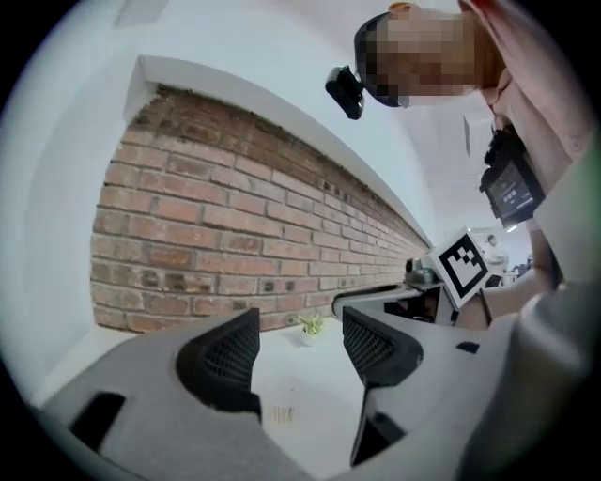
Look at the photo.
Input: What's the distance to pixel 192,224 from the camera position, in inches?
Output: About 11.9 inches from the camera.
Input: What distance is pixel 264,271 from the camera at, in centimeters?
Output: I'd say 41.1 centimeters.
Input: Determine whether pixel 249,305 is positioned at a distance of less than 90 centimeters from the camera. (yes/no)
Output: yes
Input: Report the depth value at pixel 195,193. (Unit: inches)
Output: It's 12.0 inches away.
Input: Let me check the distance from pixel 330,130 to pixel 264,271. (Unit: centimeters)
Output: Around 50.1 centimeters.
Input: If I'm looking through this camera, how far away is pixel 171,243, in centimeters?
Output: The depth is 27.0 centimeters.
